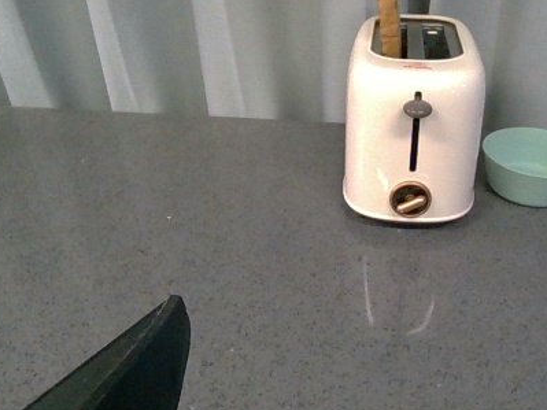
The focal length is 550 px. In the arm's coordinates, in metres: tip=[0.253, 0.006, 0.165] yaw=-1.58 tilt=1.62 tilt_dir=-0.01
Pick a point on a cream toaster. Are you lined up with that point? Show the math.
Cream toaster: pixel (416, 106)
Going straight down, the gripper lands: below the picture
Gap right in the picture ≈ 0.046 m
Gap up in the picture ≈ 0.363 m
Picture right, in the arm's axes = (cos(yaw), sin(yaw)) = (cos(-1.58), sin(-1.58)) = (-0.009, -1.000)
Picture up, in the arm's axes = (-sin(yaw), cos(yaw)) = (1.000, -0.009)
Move = gap right × picture right + gap up × picture up = 0.046 × (-0.009, -1.000) + 0.363 × (1.000, -0.009) = (0.363, -0.049) m
New position = tip + move = (0.253, 0.006) + (0.363, -0.049) = (0.616, -0.043) m
Distance to move = √(0.363² + (-0.049)²) = 0.366 m
Lined up (within 0.02 m)? 0.366 ≥ 0.02, so no
